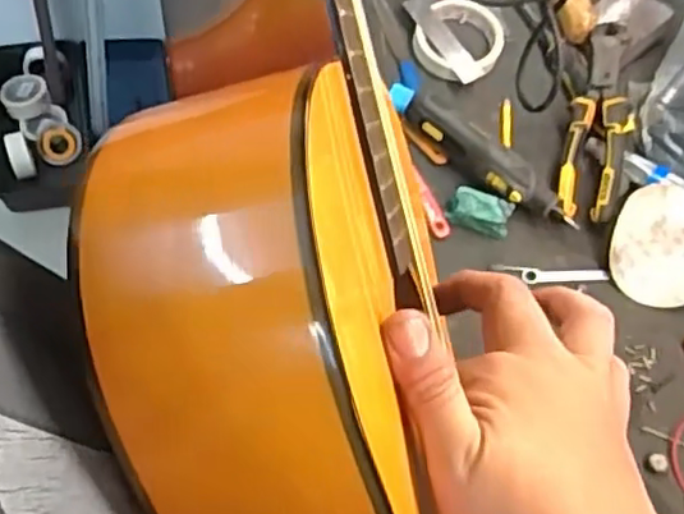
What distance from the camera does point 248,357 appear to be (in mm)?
289

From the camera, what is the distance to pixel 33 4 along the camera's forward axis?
1574 mm

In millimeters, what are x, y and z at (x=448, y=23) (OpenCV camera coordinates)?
(116, -256, 892)

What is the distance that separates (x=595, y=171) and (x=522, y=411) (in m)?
0.548

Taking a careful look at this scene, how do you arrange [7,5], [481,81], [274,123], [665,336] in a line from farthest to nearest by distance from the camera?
1. [7,5]
2. [481,81]
3. [665,336]
4. [274,123]

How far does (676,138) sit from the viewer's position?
814 mm

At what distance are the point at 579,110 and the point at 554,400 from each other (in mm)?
557

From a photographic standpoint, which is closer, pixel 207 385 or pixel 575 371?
pixel 207 385

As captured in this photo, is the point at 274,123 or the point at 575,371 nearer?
the point at 274,123

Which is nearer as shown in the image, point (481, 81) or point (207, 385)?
point (207, 385)

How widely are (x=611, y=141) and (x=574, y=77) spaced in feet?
0.337

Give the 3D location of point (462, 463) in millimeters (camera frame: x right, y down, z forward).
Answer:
(45, 78, 293)

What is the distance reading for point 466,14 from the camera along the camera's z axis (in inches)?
35.00

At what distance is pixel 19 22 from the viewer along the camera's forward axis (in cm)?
159.3

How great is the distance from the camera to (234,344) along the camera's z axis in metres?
0.290

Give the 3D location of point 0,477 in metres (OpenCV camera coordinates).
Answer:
(-0.110, 0.071, 0.240)

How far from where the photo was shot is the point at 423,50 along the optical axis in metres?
0.863

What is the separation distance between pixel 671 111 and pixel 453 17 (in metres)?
0.250

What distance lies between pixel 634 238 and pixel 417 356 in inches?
21.21

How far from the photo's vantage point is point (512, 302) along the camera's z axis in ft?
1.209

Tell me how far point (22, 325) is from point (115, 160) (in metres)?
0.071

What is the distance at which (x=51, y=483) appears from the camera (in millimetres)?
261

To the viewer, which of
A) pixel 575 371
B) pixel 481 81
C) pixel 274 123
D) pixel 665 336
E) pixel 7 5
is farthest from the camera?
pixel 7 5
